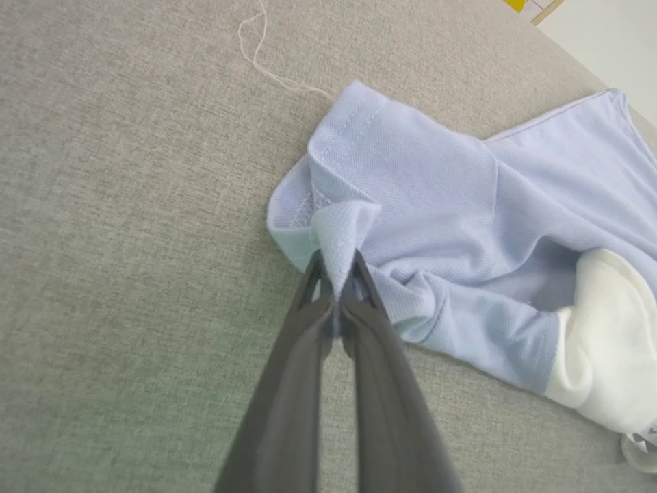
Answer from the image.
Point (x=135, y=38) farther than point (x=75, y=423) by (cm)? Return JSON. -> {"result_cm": 3.5}
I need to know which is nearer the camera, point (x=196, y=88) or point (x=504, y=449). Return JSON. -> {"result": "point (x=196, y=88)"}
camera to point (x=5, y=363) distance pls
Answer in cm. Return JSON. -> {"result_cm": 10.1}
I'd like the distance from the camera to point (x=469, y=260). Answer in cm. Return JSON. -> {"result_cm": 16.4}
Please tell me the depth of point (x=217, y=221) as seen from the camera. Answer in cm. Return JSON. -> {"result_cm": 13.7}
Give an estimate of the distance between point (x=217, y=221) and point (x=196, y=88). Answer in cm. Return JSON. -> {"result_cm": 6.3}
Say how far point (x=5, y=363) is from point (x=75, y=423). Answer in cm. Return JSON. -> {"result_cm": 2.9}
